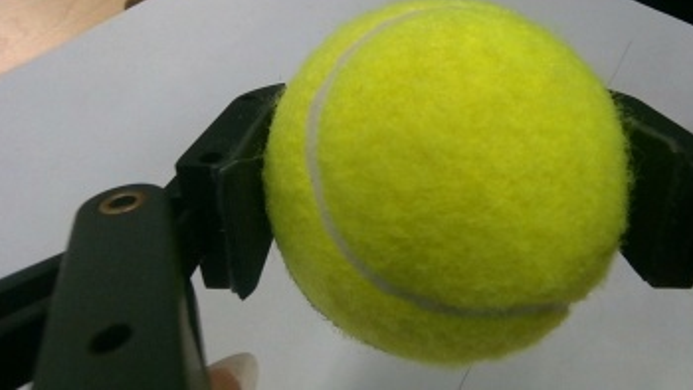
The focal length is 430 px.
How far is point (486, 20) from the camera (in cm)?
5.8
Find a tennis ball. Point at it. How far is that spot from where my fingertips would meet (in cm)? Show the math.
Where the fingertips would meet: pixel (422, 133), depth ≈ 10.8 cm
Tennis ball: pixel (446, 157), depth ≈ 4.9 cm
Ahead = object depth - fingertip depth = 4.9 - 10.8 = -5.9 cm
Right of the fingertips ≈ 0.0 cm
Down from the fingertips ≈ 0.5 cm
Total distance = √(ahead² + right² + down²) = √((-5.9)² + 0.0² + 0.5²) = 5.9 cm
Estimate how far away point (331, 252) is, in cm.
5.5
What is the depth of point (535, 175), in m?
0.05
